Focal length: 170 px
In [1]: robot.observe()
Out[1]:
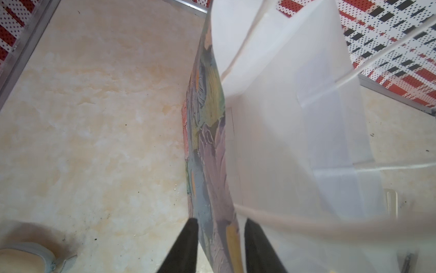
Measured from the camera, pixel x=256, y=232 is 8.1 cm away.
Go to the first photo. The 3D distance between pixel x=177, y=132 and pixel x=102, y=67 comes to 18.4 cm.
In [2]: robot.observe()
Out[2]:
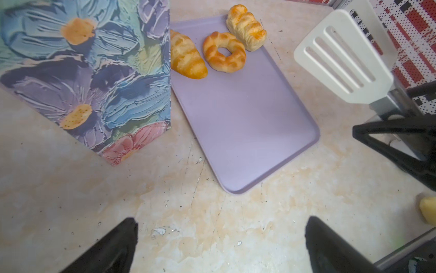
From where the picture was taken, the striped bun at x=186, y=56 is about 33.5 cm away.
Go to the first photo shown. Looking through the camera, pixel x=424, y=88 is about 54.1 cm away.
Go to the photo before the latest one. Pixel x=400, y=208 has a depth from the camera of 47.0 cm.
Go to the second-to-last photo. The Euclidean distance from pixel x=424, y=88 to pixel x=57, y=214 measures 99.3 cm.
